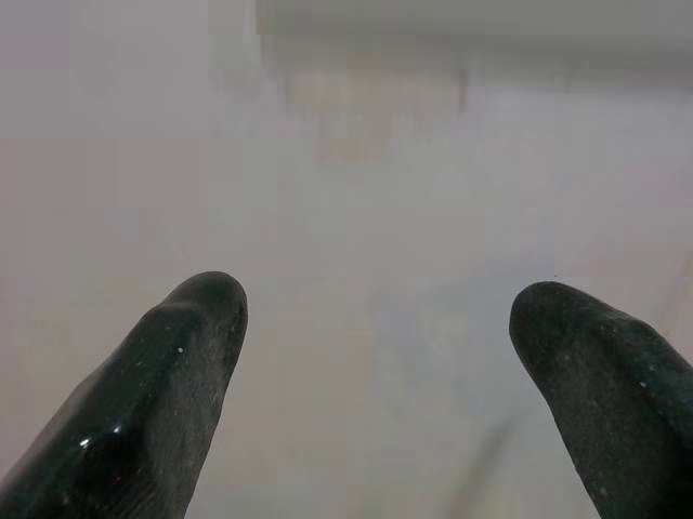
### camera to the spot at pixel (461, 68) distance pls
0.200m

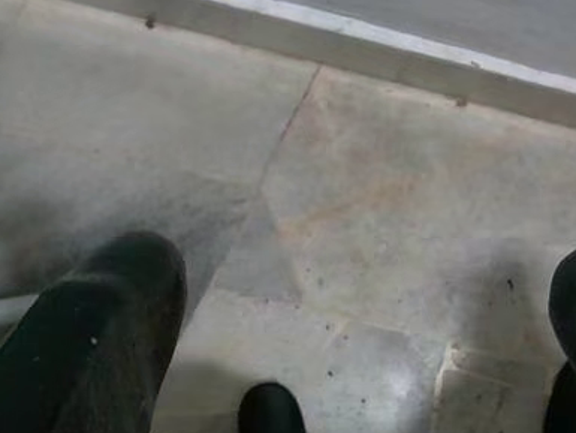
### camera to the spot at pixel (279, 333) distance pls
0.680m

